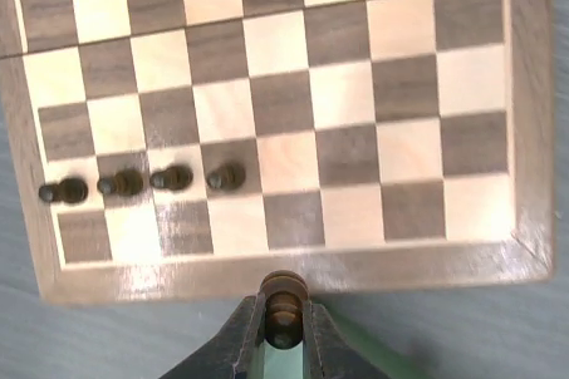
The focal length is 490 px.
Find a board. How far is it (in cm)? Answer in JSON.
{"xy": [374, 84], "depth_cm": 23.8}
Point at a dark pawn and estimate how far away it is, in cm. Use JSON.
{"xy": [70, 191], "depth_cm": 26.5}
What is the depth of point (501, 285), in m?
0.270
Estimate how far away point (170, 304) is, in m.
0.306
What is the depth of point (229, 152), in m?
0.257
